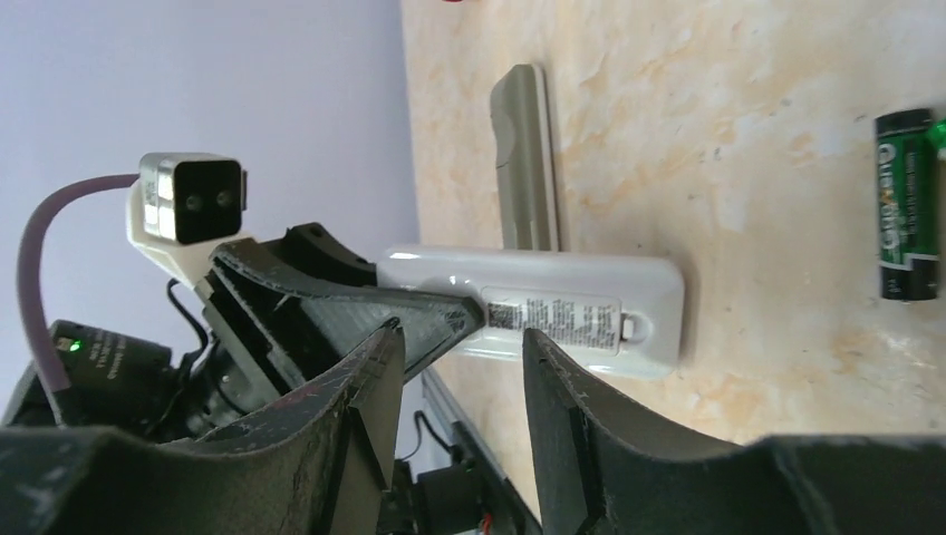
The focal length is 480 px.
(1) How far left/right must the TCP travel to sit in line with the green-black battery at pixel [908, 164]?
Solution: Right 10.0 cm.
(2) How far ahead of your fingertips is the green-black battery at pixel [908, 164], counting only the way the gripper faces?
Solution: 0.5 cm.
